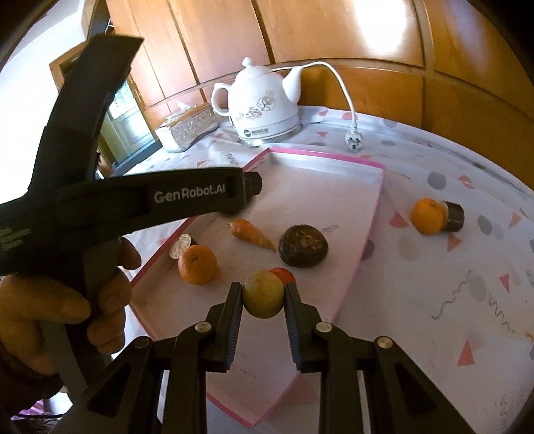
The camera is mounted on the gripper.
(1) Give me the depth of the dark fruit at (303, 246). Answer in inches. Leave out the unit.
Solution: 6.9
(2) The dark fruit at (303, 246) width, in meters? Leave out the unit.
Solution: 0.045
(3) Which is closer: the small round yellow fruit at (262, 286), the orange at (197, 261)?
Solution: small round yellow fruit
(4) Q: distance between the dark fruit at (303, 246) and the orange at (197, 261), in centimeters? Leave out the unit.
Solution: 9.7
